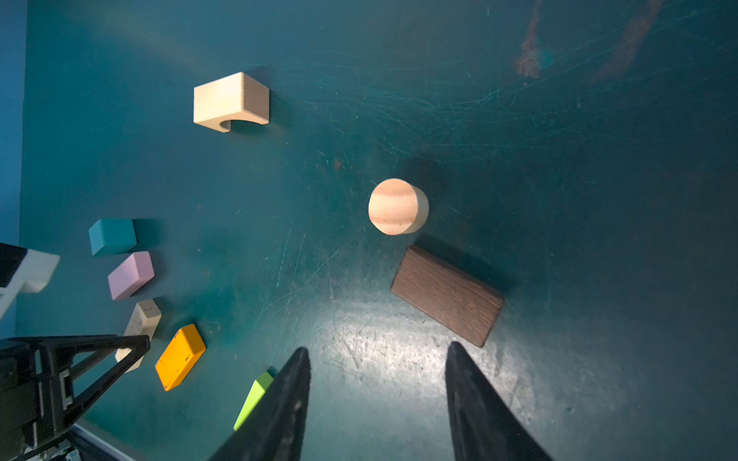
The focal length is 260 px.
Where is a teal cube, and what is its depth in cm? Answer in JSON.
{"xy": [111, 232], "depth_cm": 29.0}
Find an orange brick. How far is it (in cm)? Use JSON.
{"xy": [185, 348], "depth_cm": 24.5}
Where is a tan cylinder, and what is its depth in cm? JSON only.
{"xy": [398, 202], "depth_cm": 14.8}
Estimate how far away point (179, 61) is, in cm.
28.6
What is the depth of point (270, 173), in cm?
22.8
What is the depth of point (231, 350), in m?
0.240
